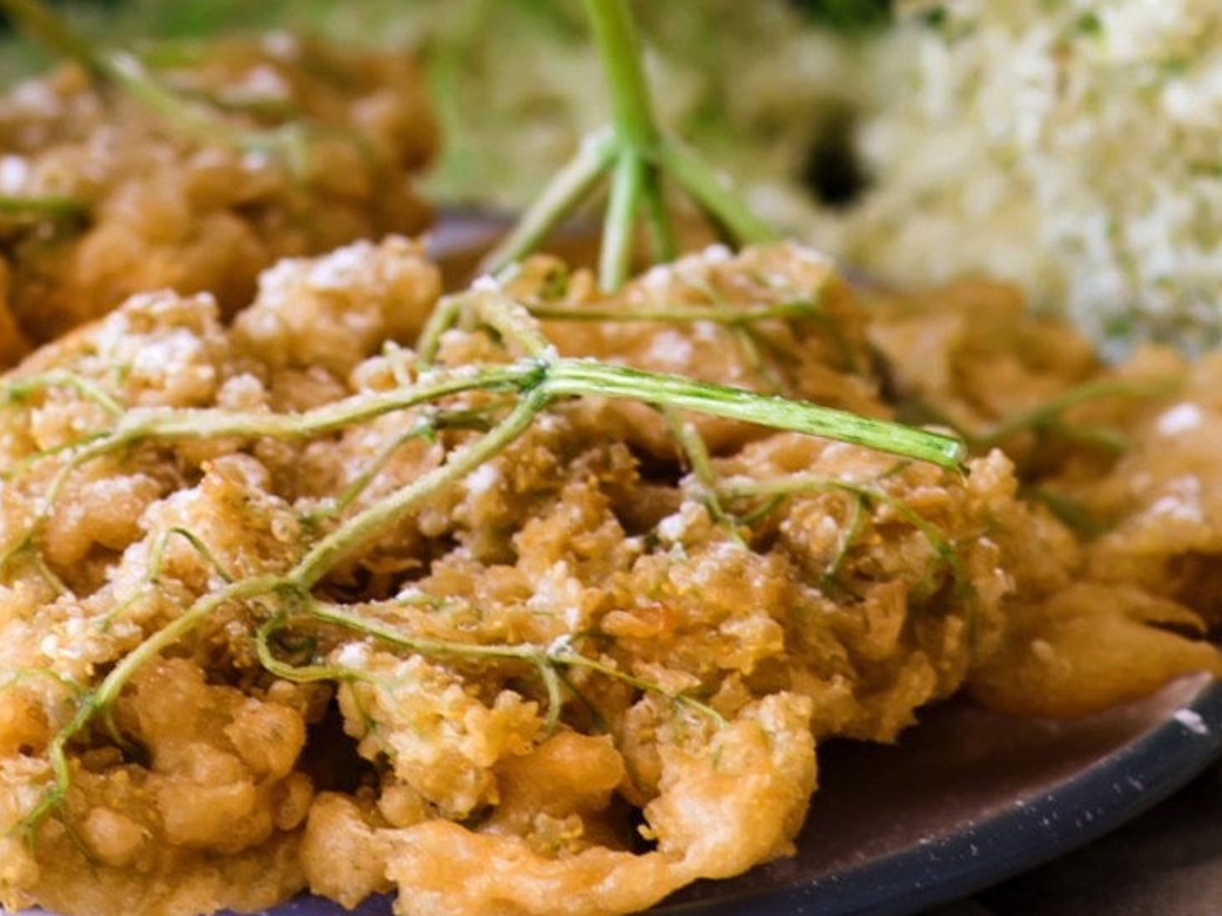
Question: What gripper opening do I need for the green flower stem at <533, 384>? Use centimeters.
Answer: ~0.3 centimeters

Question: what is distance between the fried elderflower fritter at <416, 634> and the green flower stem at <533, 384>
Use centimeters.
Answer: ~2.4 centimeters

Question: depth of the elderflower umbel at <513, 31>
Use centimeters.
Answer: ~49.9 centimeters

